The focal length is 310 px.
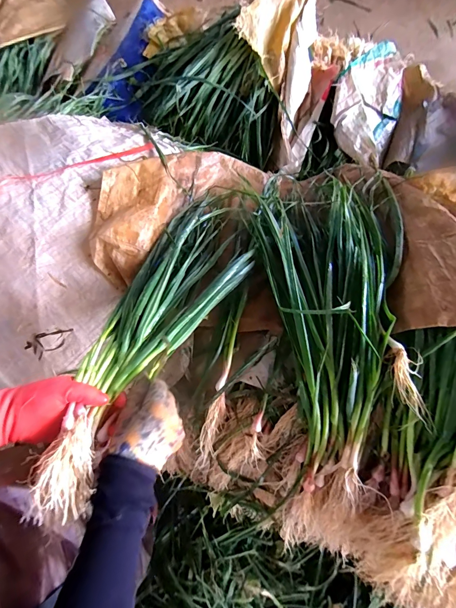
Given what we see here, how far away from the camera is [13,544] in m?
0.350

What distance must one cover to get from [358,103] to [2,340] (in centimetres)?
104.7

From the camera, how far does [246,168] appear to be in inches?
32.14

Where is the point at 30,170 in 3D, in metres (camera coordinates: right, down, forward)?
(-0.404, -0.272, 0.634)

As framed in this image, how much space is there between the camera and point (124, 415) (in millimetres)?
371

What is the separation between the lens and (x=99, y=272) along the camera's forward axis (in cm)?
60.3

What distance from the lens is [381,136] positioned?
0.927 meters

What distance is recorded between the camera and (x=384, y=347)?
459 millimetres

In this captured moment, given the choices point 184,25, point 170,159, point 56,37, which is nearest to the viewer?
point 170,159

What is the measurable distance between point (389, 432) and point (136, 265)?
51.8cm

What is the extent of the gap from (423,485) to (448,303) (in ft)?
0.836

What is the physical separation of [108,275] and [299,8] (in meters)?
0.928

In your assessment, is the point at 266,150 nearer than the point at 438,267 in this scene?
No

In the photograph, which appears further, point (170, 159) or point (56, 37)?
point (56, 37)

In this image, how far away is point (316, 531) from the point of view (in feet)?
1.482

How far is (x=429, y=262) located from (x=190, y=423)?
485mm

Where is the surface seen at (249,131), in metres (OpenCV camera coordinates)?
(0.062, -0.504, 0.908)

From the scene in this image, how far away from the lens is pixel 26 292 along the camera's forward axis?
55.5cm

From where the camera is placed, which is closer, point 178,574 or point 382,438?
point 382,438

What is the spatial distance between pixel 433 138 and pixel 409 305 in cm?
70.0

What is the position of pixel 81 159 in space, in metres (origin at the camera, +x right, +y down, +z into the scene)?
(-0.320, -0.317, 0.678)

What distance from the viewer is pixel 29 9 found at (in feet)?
3.294

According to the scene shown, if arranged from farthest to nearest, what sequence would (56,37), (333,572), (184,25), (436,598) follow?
(184,25) > (56,37) > (333,572) > (436,598)
